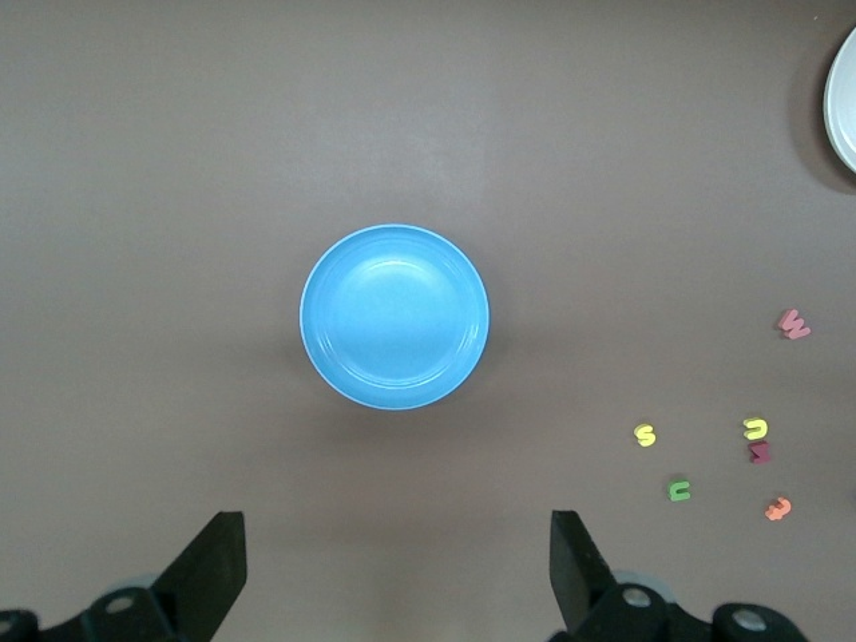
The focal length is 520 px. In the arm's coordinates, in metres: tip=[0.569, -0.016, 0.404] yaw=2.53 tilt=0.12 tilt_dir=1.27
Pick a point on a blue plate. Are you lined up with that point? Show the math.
Blue plate: pixel (393, 306)
Where the gripper would land: (408, 309)
Gap right in the image ≈ -0.015 m
Gap up in the image ≈ 0.003 m
Image right, in the arm's axes = (cos(yaw), sin(yaw)) = (cos(2.53), sin(2.53)) = (-0.819, 0.574)
Image up, in the arm's axes = (-sin(yaw), cos(yaw)) = (-0.574, -0.819)
Move = gap right * image right + gap up * image up = -0.015 * (-0.819, 0.574) + 0.003 * (-0.574, -0.819) = (0.011, -0.011) m
Target = tip + move = (0.569, -0.016) + (0.011, -0.011) = (0.580, -0.027) m
Length of the move = sqrt(0.011^2 + (-0.011)^2) = 0.016 m
Lined up (within 0.02 m)? 0.016 < 0.02, so yes
